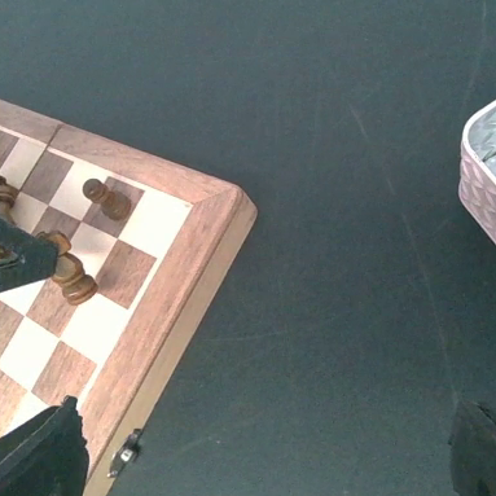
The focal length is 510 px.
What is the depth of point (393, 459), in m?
0.215
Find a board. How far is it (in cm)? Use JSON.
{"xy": [34, 350], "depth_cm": 27.0}
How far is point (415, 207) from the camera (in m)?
0.250
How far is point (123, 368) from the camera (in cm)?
24.8
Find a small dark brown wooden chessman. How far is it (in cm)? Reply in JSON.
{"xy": [115, 205], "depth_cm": 27.2}
